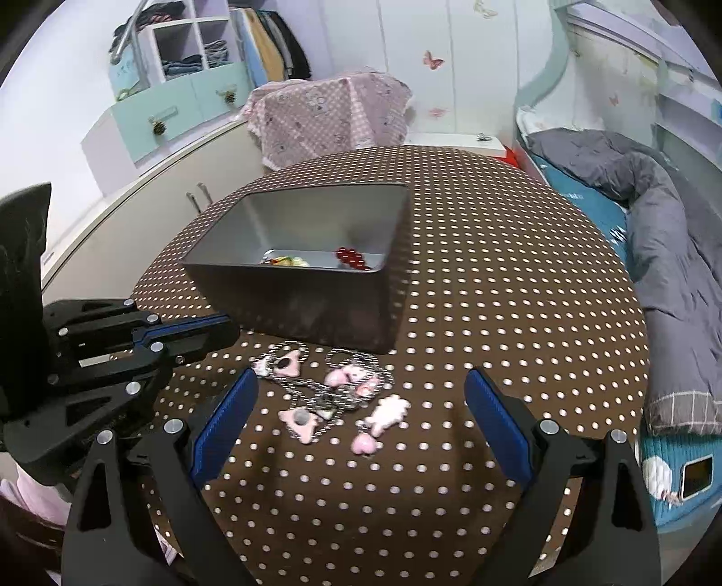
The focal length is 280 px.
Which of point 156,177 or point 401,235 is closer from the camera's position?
point 401,235

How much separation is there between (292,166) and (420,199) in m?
0.264

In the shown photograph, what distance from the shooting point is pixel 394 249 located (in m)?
0.140

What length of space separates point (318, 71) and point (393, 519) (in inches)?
72.16

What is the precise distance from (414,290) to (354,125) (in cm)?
94.8

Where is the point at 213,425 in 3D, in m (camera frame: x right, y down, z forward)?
(-0.045, 0.041, 0.070)

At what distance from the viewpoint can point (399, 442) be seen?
0.129 meters

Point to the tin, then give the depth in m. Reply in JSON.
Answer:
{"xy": [316, 298], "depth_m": 0.144}

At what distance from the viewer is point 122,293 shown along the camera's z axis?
1.867ft

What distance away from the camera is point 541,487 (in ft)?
0.143

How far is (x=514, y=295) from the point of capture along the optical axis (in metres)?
0.182

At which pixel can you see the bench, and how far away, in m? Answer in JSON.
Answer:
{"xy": [519, 293], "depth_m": 0.182}

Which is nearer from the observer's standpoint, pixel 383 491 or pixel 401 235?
pixel 383 491

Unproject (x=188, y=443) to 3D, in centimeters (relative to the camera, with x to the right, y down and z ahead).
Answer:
(-5.0, 4.4, 6.1)

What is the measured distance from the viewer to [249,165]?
1017 millimetres

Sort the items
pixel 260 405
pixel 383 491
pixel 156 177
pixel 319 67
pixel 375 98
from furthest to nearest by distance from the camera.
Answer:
pixel 319 67, pixel 375 98, pixel 156 177, pixel 260 405, pixel 383 491

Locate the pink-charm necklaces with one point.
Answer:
[330, 397]

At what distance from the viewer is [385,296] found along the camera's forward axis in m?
0.134

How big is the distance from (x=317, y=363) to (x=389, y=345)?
0.153ft

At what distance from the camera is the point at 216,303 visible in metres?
0.183
